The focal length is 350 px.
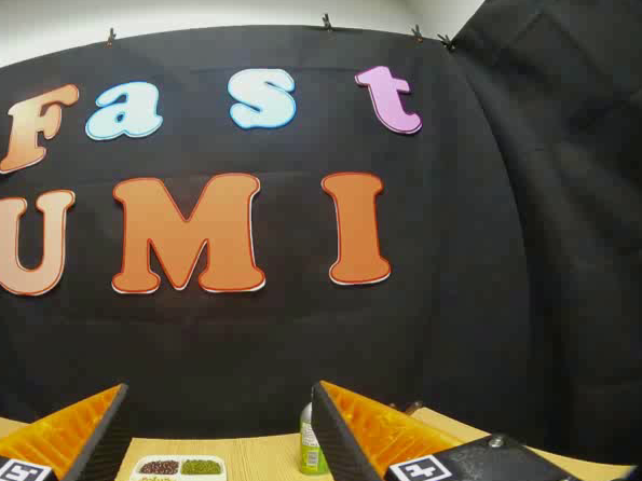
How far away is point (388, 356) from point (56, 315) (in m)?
0.849

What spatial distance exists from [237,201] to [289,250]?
188mm

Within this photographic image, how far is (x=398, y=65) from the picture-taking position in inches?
46.90

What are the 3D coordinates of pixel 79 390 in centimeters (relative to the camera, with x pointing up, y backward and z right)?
(-44.1, -65.0, -56.8)

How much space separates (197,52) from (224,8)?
0.523 metres

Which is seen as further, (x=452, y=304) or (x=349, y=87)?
(x=349, y=87)

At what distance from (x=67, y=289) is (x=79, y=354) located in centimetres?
19.3

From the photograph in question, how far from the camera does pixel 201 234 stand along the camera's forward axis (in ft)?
2.625

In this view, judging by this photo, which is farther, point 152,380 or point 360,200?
point 360,200

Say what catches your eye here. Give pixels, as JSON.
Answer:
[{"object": "green bottle", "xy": [312, 451]}]

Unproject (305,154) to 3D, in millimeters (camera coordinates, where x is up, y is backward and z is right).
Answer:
(266, -942, -33)

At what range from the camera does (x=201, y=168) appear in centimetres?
85.6

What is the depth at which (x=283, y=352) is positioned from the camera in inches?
30.64

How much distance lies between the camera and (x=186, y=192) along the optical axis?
826 mm

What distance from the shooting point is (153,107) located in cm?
88.5

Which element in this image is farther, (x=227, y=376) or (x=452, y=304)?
(x=452, y=304)

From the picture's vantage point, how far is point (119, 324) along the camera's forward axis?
70.9 centimetres

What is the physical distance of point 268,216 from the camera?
853 mm
